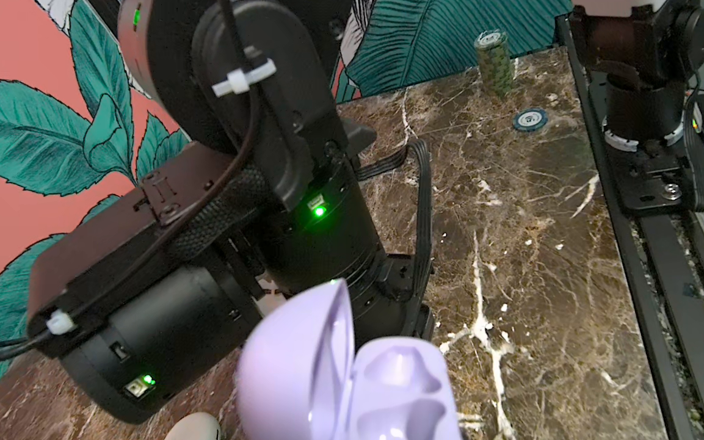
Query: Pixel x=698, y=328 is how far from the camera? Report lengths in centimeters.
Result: ~25.3 cm
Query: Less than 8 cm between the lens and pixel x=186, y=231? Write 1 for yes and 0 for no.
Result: 0
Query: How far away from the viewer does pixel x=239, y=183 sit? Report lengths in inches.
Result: ~5.8 in
